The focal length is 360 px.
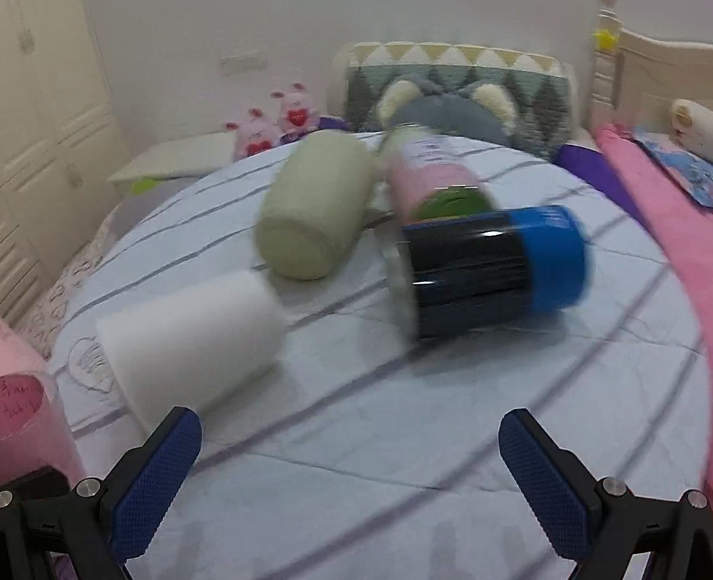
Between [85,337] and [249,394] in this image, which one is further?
[85,337]

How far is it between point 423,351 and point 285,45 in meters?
1.31

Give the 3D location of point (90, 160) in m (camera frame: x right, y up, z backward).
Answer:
(-1.386, 0.705, -1.412)

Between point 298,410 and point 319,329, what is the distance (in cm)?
5.6

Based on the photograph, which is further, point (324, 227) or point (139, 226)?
point (139, 226)

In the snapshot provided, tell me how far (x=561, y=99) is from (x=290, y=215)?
3.140 ft

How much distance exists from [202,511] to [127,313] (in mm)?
102

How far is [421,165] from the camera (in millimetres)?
233

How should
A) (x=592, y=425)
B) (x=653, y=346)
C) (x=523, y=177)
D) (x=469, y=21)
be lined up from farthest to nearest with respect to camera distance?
(x=469, y=21) > (x=523, y=177) > (x=653, y=346) > (x=592, y=425)

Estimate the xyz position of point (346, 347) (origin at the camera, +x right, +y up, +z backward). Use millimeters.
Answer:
(-6, -33, -204)

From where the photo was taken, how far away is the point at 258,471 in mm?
151

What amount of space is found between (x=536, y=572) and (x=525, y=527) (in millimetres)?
22

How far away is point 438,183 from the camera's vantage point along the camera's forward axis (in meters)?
0.21

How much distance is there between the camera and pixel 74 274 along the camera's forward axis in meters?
1.07

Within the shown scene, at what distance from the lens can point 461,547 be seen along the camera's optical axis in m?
0.12

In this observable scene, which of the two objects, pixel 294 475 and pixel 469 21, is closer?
pixel 294 475

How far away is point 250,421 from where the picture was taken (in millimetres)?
172

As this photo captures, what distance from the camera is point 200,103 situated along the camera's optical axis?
1.33 meters

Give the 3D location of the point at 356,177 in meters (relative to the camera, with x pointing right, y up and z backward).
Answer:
(0.000, 0.081, -0.251)

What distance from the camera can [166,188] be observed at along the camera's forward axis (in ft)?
3.51

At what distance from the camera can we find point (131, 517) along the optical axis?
5.7 centimetres

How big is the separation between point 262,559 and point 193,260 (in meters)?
0.24

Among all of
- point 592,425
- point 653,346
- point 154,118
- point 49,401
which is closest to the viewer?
point 49,401
